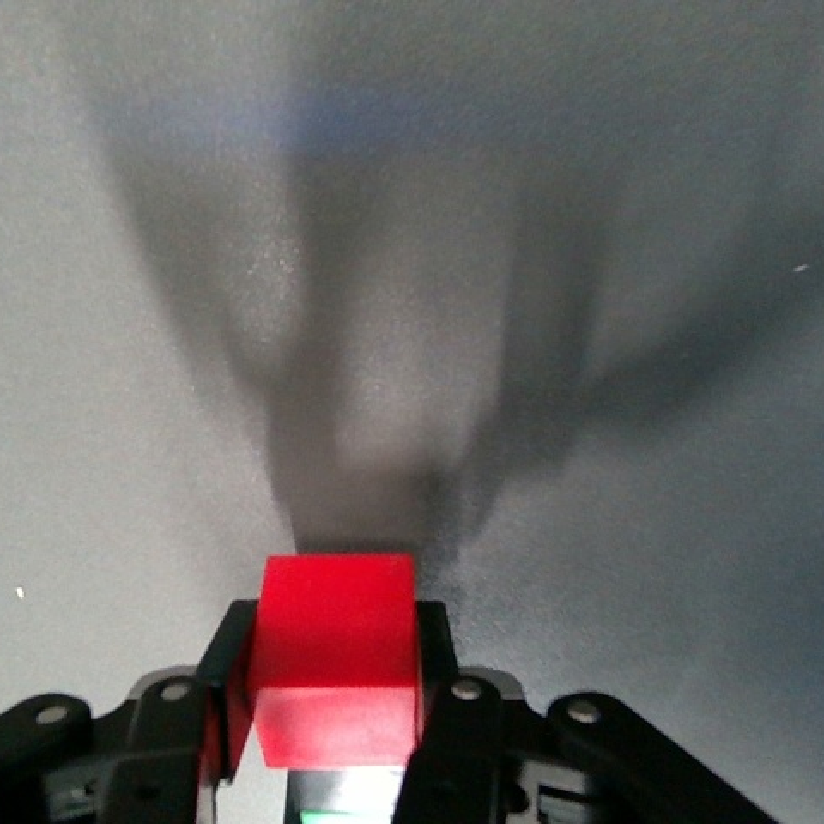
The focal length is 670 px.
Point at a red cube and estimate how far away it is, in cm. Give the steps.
Position in the image: (333, 673)
Endpoints: (334, 555), (334, 768)
Size in pixels = 768 - 555 = 213 px
Physical size ~ 4.6 cm
Depth = focal length * physical size / size in pixels = 670 * 4.6 / 213 = 14.5 cm
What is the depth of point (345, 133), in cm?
10.9
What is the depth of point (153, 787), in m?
0.087
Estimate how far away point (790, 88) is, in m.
0.101
